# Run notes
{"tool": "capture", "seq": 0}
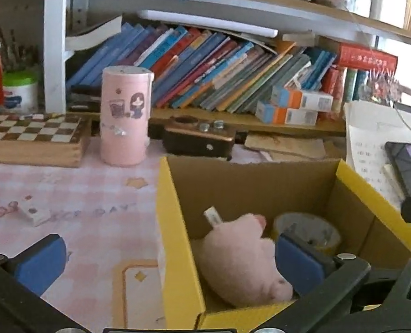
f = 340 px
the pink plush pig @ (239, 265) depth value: 310 millimeters
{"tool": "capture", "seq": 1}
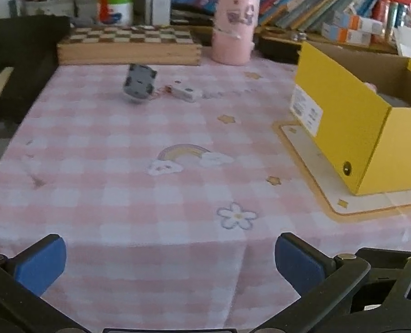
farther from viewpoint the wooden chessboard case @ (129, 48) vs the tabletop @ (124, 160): The wooden chessboard case
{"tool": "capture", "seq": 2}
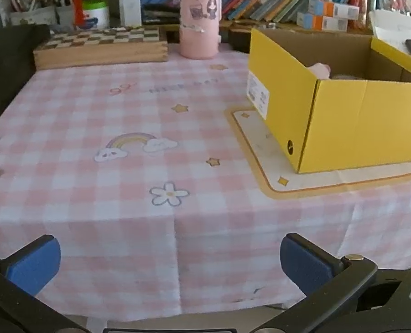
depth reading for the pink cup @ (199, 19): 643 millimeters
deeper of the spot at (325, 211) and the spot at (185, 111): The spot at (185, 111)
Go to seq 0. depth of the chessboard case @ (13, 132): 527 millimeters
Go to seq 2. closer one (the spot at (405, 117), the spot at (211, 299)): The spot at (405, 117)
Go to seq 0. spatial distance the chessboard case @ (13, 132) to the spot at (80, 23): 422 millimeters
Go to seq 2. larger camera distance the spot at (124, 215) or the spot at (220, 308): The spot at (220, 308)
